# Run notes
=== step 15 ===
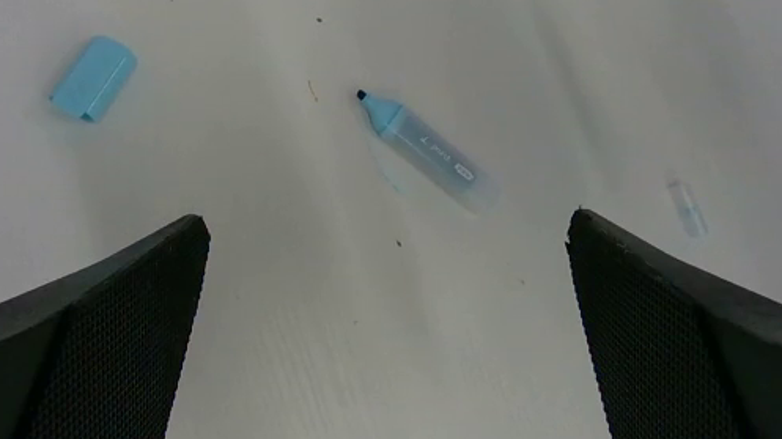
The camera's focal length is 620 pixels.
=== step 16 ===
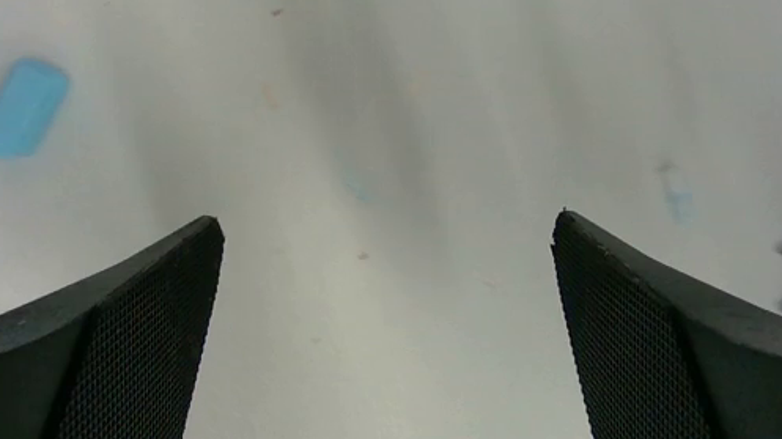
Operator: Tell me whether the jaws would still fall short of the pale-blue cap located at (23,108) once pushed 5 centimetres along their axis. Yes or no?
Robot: Yes.
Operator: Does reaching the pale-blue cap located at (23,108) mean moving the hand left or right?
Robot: Left.
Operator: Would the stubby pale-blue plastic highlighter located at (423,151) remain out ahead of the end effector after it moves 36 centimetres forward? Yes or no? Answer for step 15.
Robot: No.
